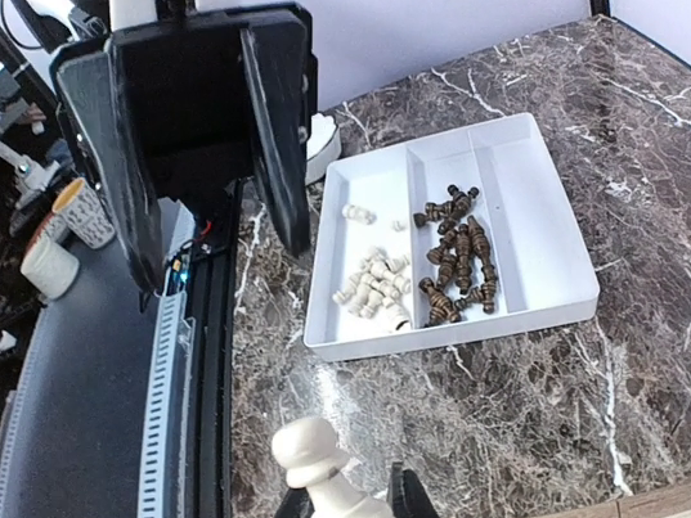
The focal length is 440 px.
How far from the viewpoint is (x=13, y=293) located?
2731mm

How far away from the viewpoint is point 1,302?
264.0cm

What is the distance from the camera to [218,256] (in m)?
0.597

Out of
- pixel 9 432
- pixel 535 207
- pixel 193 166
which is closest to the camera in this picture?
pixel 193 166

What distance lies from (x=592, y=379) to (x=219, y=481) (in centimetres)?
35.3

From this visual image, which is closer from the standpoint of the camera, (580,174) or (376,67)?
(580,174)

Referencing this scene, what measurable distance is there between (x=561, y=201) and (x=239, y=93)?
0.354 metres

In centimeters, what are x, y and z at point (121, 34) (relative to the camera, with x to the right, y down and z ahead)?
(-8.0, -8.1, 13.1)

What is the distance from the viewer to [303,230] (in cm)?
11.3

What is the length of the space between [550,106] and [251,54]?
20.36 inches

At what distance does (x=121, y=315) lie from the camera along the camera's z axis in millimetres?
607

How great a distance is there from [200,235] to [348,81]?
380mm

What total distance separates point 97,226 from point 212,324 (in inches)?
16.04

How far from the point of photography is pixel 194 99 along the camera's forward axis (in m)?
0.148

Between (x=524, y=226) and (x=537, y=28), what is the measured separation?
20.72 inches

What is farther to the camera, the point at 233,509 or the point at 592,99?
the point at 592,99

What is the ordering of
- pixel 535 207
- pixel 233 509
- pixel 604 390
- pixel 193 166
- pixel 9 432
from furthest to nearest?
pixel 9 432 > pixel 535 207 > pixel 233 509 > pixel 604 390 > pixel 193 166

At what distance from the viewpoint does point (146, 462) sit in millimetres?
424

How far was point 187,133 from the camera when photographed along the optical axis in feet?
0.510

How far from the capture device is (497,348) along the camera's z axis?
0.360m

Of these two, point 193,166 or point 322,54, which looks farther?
point 322,54

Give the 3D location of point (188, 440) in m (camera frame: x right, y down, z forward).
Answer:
(-0.168, 0.192, 0.423)

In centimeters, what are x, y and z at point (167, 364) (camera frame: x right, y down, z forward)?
(-21.9, 12.9, 50.3)
